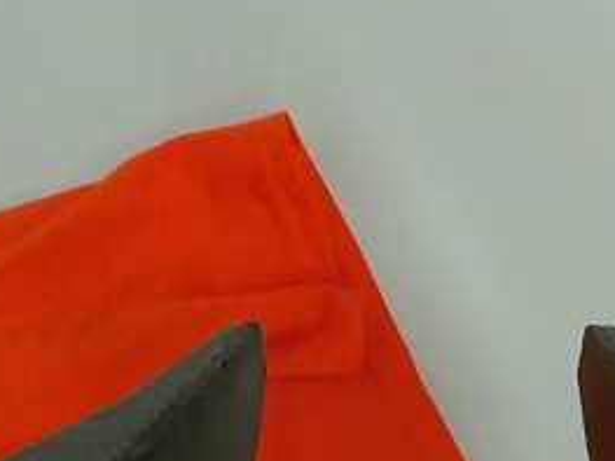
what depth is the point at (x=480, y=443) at 15.4 inches
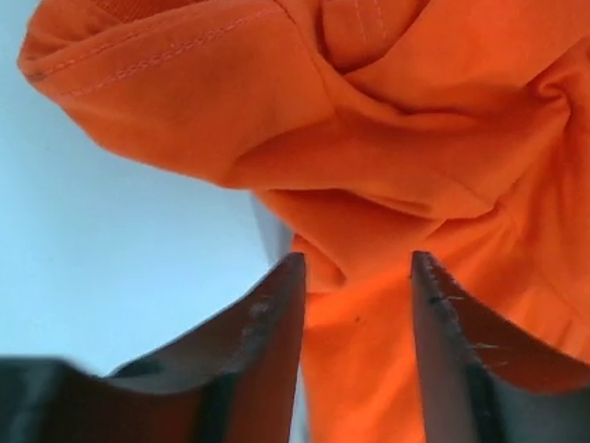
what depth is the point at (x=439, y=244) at 7.8 inches
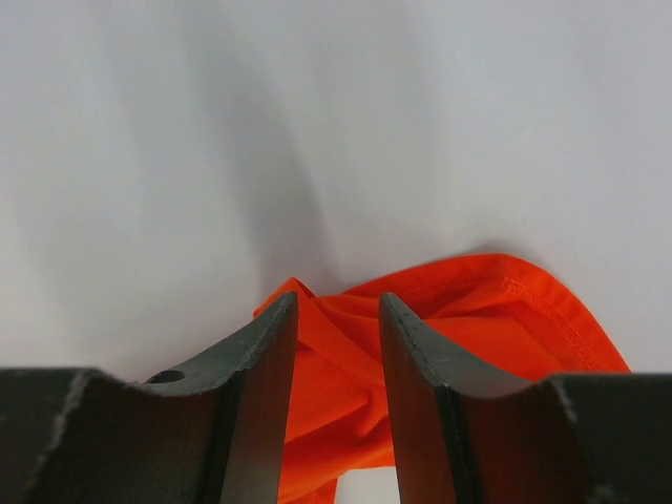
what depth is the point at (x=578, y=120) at 8.4 inches
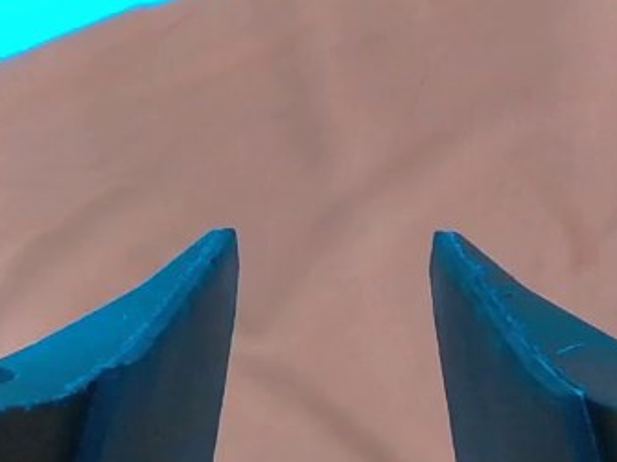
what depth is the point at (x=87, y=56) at 13.0 inches
